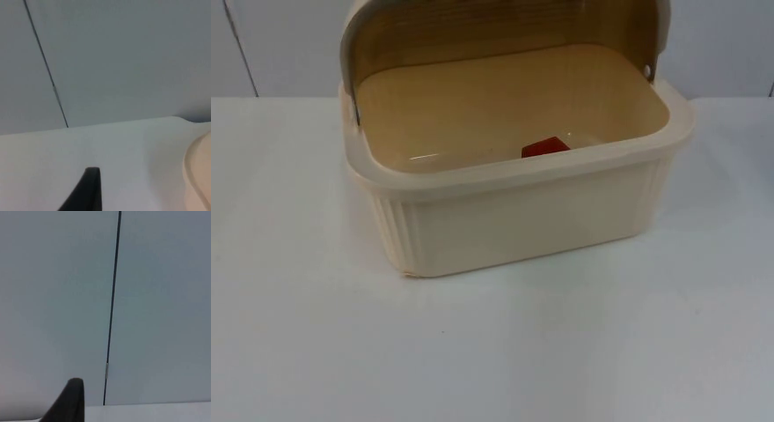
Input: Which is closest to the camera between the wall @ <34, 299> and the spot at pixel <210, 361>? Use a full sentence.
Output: Comparing the wall @ <34, 299> with the spot at pixel <210, 361>, the nearer to the camera is the wall @ <34, 299>.
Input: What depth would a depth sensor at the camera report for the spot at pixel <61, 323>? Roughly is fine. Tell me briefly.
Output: The spot at pixel <61, 323> sits 0.46m from the camera.
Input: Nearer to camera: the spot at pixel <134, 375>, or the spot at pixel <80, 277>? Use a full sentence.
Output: Weighing the spot at pixel <134, 375> against the spot at pixel <80, 277> for camera distance, the nearer is the spot at pixel <80, 277>.
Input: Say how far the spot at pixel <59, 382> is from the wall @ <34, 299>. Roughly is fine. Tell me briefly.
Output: The spot at pixel <59, 382> and the wall @ <34, 299> are 0.21m apart.
